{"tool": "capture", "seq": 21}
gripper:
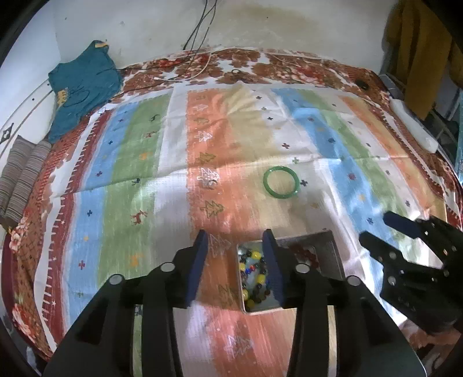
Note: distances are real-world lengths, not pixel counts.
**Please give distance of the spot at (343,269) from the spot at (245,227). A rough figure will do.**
Around 17 centimetres.

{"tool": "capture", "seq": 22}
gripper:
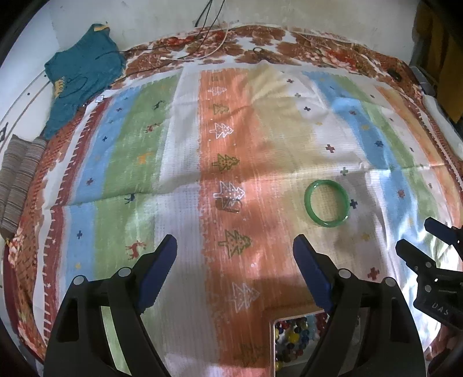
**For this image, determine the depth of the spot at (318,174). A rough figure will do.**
Around 25 centimetres.

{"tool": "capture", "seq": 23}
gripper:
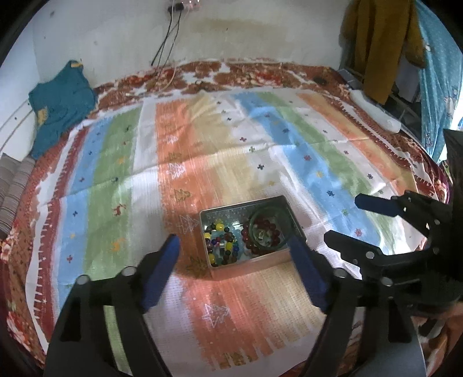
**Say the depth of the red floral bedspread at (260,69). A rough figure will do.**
Around 82 centimetres.

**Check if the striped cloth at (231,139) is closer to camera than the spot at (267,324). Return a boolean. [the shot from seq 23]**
False

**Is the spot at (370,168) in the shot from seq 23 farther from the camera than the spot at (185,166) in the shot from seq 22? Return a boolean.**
True

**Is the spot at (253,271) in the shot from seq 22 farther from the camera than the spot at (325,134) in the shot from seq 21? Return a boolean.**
False

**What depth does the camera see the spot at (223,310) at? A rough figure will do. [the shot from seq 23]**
Around 21 centimetres.

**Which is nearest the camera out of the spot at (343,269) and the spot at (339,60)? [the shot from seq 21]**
The spot at (343,269).

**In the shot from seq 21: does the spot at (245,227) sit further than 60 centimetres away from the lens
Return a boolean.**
False

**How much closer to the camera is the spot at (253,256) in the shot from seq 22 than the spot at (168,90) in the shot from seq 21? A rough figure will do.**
34 centimetres.

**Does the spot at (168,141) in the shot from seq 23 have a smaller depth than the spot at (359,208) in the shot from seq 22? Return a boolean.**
False

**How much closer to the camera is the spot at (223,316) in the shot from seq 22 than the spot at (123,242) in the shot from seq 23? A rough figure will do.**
10 centimetres.

